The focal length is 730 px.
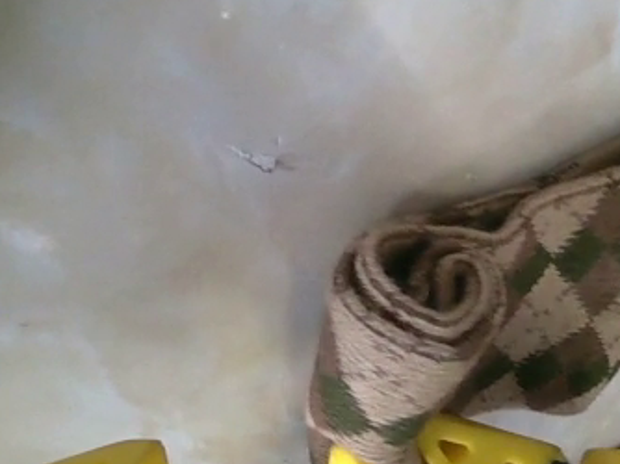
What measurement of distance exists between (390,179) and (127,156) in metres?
0.051

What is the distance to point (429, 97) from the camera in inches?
5.07

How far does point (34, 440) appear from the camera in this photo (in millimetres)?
138

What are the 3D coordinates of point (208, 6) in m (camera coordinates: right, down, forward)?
(-0.014, -0.031, 0.100)

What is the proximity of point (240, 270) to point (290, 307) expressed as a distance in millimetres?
18

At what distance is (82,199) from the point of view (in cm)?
11.0

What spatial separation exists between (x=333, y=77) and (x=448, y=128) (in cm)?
3.1

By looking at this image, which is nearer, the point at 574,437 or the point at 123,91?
the point at 123,91

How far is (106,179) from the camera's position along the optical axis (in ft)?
0.360

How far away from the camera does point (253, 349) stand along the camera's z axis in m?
0.151

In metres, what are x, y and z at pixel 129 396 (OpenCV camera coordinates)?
(-0.034, 0.031, 0.142)

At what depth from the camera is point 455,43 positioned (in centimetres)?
12.4

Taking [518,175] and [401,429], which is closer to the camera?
[401,429]

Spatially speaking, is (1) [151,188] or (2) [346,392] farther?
(2) [346,392]

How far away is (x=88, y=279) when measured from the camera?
0.120 meters

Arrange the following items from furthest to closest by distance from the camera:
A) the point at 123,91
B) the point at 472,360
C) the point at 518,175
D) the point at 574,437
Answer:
1. the point at 574,437
2. the point at 518,175
3. the point at 472,360
4. the point at 123,91

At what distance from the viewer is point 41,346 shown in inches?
4.89

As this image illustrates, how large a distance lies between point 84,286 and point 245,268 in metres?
0.029

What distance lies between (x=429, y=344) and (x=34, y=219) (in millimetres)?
65

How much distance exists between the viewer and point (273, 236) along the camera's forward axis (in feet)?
0.437

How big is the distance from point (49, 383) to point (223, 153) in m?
0.052

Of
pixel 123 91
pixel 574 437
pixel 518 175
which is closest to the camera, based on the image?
pixel 123 91

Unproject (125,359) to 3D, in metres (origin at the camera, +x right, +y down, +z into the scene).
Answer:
(-0.033, 0.023, 0.135)
